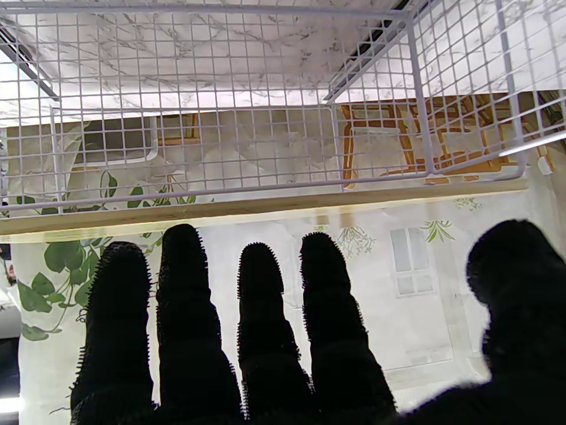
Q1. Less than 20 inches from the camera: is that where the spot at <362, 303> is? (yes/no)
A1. no

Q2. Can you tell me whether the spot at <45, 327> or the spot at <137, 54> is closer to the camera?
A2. the spot at <137, 54>

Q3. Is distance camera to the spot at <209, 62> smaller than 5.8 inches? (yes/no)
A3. no

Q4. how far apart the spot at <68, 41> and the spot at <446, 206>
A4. 30.5 inches

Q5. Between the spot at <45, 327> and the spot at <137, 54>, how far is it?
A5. 23.0 inches

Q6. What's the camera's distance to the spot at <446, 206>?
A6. 30.5 inches

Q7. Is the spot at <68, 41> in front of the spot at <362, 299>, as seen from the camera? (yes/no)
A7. yes

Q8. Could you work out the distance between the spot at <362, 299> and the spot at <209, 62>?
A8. 21.8 inches

